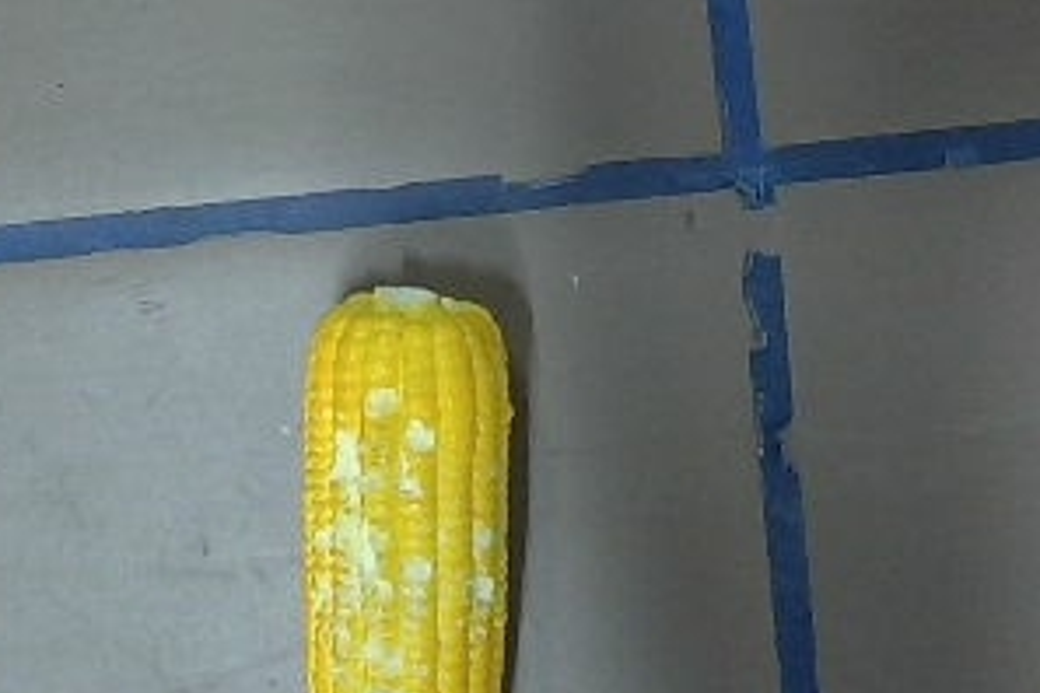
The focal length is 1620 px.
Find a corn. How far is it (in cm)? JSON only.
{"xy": [411, 365], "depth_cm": 37.6}
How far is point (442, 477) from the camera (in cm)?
37.6
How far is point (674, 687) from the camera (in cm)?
42.5
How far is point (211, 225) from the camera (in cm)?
42.3
